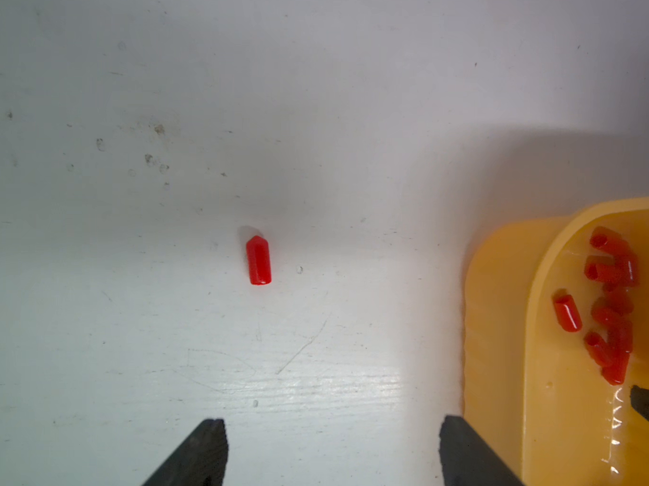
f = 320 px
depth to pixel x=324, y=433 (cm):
19.1
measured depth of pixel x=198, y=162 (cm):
16.7
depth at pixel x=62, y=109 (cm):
15.5
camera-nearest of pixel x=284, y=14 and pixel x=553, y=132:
pixel x=284, y=14
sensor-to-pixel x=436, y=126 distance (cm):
19.0
